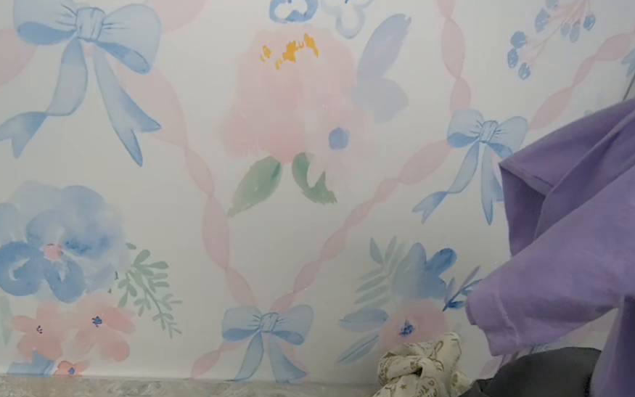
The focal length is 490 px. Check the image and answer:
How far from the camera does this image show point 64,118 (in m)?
0.498

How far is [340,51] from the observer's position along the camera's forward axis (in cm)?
64.0

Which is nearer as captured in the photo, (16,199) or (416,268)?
(16,199)

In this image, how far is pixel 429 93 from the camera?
71.8 cm

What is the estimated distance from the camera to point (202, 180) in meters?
0.589

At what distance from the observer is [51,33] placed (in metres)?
0.478

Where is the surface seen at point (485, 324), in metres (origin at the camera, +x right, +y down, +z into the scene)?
(0.106, 0.079, 0.332)

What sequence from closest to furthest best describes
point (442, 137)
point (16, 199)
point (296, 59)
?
point (16, 199) < point (296, 59) < point (442, 137)

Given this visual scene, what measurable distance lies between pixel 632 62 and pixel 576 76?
0.107m

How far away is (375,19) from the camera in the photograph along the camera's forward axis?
654 mm

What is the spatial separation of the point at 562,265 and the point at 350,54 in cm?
40.4

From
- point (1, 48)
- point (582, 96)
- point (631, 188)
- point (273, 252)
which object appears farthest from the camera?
point (582, 96)

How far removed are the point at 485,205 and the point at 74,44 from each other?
624 millimetres

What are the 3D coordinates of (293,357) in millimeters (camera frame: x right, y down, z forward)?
(-38, 227, 717)

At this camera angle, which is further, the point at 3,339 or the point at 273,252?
the point at 273,252

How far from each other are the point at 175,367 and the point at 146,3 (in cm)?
41.8

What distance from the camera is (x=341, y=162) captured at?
67.8 cm

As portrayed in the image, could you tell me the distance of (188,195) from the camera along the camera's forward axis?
58.4 cm

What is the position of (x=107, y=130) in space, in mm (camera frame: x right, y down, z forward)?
(-233, -69, 523)

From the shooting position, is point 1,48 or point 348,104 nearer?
point 1,48

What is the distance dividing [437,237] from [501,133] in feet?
0.543

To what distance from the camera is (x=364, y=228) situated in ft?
2.375

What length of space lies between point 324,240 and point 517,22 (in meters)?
0.376
